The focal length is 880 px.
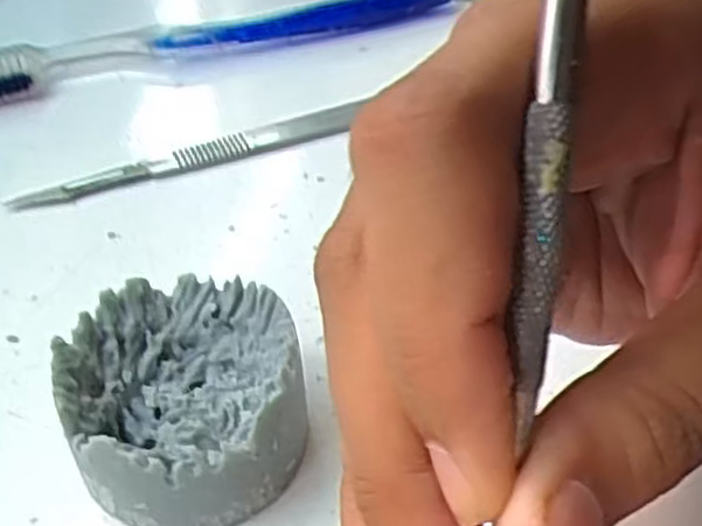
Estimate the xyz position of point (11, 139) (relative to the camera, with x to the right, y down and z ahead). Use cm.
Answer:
(-11.9, -4.3, 31.3)

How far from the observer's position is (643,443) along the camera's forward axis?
0.099 metres

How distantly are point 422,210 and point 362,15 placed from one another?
0.842ft

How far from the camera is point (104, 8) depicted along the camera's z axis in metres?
0.394

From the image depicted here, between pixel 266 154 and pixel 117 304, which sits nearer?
pixel 117 304

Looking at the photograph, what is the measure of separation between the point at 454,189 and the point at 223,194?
0.596ft

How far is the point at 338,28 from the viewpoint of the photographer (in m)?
0.330

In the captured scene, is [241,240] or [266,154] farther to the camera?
[266,154]

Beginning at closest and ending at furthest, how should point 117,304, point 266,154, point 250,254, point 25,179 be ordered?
1. point 117,304
2. point 250,254
3. point 266,154
4. point 25,179

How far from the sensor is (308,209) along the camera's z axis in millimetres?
256

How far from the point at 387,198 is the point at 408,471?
1.26 inches

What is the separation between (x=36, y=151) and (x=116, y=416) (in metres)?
0.162

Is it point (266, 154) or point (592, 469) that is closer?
point (592, 469)

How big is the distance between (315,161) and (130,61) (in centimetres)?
9.3

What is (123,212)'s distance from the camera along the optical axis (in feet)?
0.848

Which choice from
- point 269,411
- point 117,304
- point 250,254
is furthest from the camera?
point 250,254

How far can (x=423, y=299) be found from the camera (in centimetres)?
9.0

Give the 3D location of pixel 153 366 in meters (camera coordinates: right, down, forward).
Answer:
(-0.044, 0.023, 0.195)

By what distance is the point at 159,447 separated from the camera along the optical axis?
18.5 centimetres

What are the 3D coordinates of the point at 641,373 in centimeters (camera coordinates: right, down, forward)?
(3.5, 1.3, 10.5)

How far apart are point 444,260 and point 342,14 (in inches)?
10.20

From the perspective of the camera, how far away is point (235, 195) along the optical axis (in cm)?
26.3

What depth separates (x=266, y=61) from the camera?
0.330m
